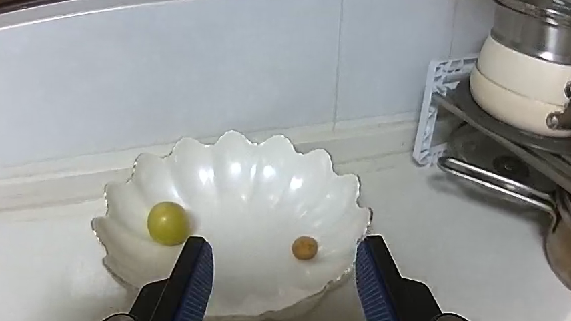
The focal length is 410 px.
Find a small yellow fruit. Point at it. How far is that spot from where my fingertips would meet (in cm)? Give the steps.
Where the fingertips would meet: at (288, 248), depth ≈ 12.9 cm
Small yellow fruit: at (169, 220), depth ≈ 42.3 cm
Forward = object depth - fingertip depth = 42.3 - 12.9 = 29.4 cm
Right of the fingertips ≈ -12.5 cm
Down from the fingertips ≈ 5.5 cm
Distance = √(forward² + right² + down²) = √(29.4² + (-12.5)² + 5.5²) = 32.4 cm
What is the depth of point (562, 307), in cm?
34.9
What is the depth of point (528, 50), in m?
0.391
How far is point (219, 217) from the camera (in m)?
0.482
